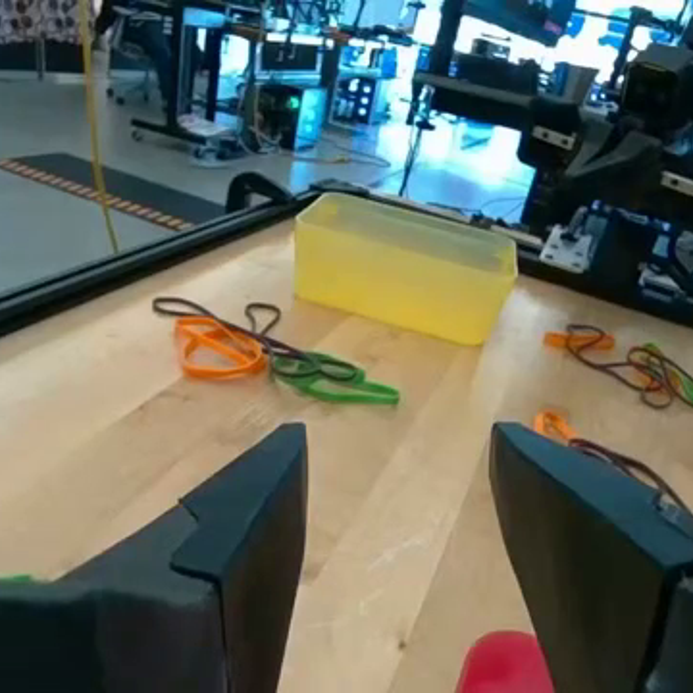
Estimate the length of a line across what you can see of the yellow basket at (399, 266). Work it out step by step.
Actual span ~ 17.7 cm
Opposite edges: (295, 238), (507, 296)
Apparent span = sqrt((507 - 295)**2 + (296 - 238)**2) = 220 px
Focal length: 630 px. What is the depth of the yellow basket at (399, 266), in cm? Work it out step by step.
Distance from the camera = focal length * actual span / apparent span = 630 * 17.7 / 220 = 50.7 cm
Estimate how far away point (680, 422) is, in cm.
47.1
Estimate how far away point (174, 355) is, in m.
0.417
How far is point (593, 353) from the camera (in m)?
0.550
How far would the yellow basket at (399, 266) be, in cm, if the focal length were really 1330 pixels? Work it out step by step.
Distance from the camera = focal length * actual span / apparent span = 1330 * 17.7 / 220 = 107.0 cm
